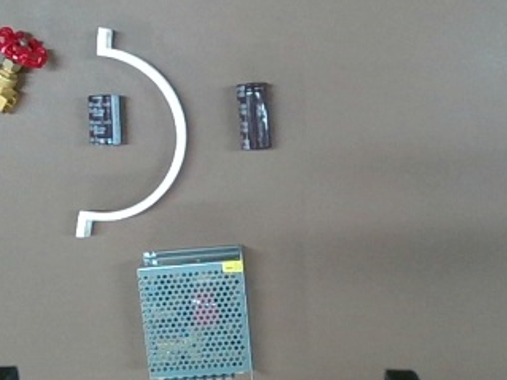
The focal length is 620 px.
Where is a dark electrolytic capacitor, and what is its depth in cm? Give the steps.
Position in the image: (255, 115)
Endpoints: (251, 82), (257, 147)
Span in pixels = √((257 - 251)² + (147 - 82)²) = 65 px
Physical span ≈ 6.0 cm
Distance = focal length × physical span / span in pixels = 620 × 6.0 / 65 = 57.2 cm
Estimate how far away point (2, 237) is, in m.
0.610
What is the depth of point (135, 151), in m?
0.599
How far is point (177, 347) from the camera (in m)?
0.584
